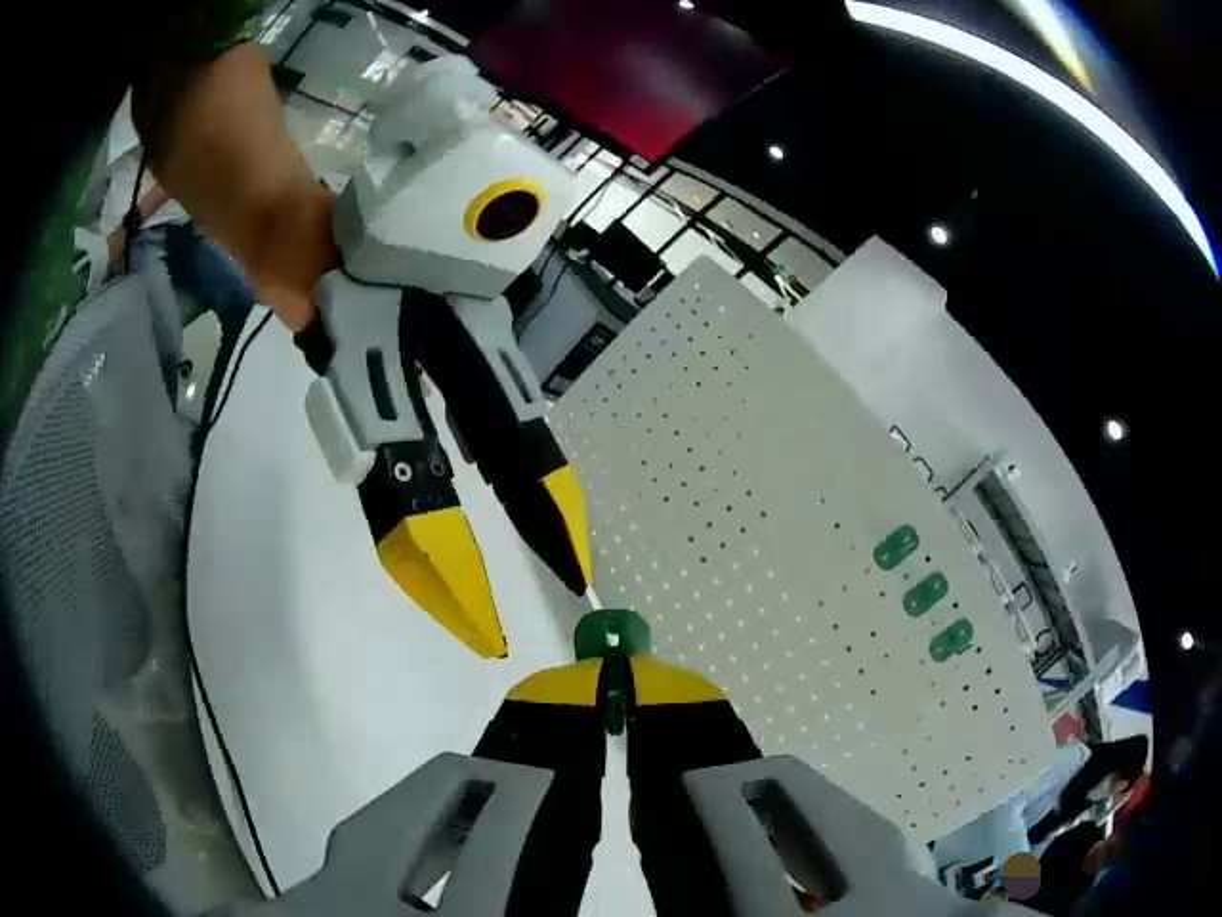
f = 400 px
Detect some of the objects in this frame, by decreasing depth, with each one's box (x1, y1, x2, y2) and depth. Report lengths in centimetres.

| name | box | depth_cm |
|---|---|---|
| black monitor | [592, 222, 664, 292] | 255.7 |
| black monitor | [559, 222, 600, 250] | 247.9 |
| white pegboard | [550, 260, 1054, 839] | 35.3 |

